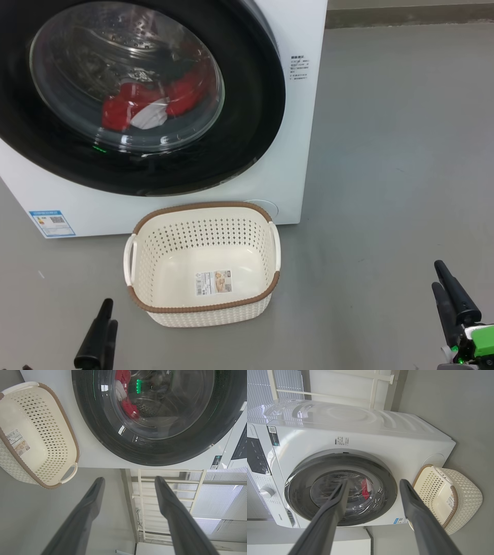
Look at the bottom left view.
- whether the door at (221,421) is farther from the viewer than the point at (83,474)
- no
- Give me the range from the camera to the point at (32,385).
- 0.336 m
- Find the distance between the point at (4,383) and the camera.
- 0.387 m
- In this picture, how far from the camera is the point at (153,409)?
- 0.472 m
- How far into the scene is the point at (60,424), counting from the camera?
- 0.482 m
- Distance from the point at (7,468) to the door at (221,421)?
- 0.626 m
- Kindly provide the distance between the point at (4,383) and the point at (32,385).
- 0.148 m
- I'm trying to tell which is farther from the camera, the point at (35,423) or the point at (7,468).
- the point at (35,423)
